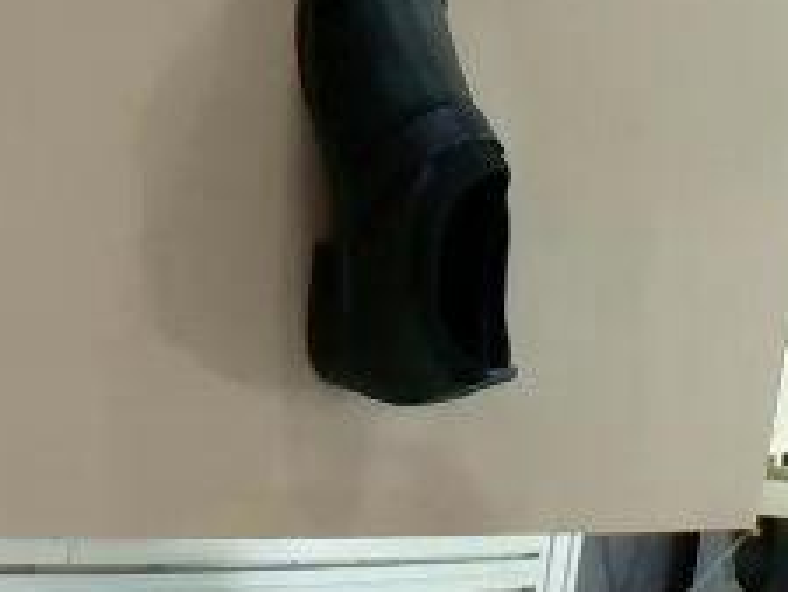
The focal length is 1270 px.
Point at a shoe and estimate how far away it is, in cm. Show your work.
Location: (408, 274)
Edges: (315, 132), (487, 126)
Apparent span = √((487 - 315)² + (132 - 126)²) = 172 px
Physical span ≈ 8.5 cm
Depth = focal length × physical span / apparent span = 1270 × 8.5 / 172 = 62.8 cm
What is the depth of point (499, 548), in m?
1.01
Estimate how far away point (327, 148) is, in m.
0.61
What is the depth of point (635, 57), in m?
0.85
